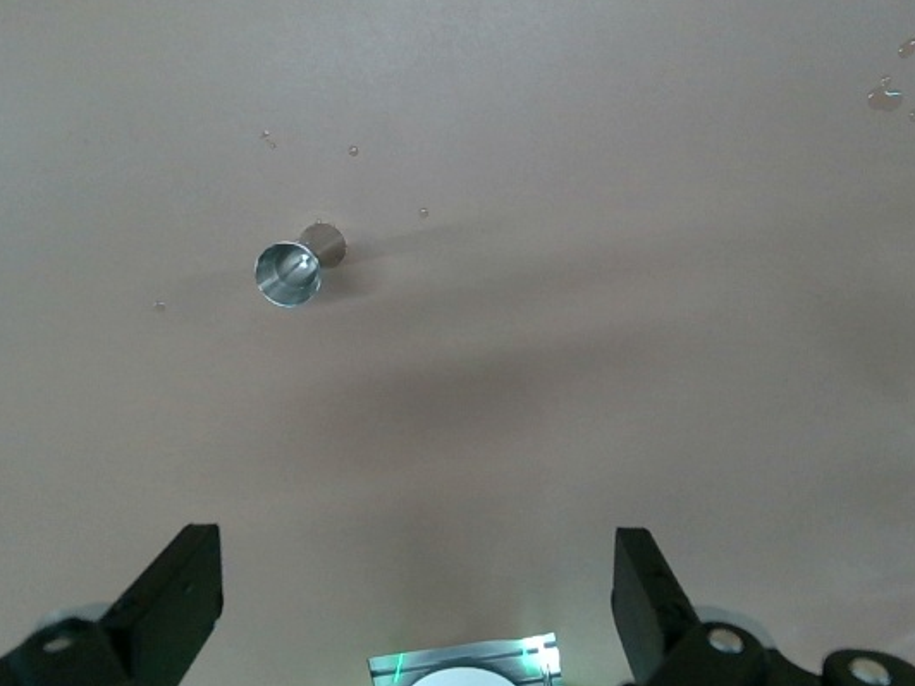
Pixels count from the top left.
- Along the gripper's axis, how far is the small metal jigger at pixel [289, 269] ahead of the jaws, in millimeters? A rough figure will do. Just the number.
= 327
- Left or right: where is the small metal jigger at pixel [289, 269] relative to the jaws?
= left
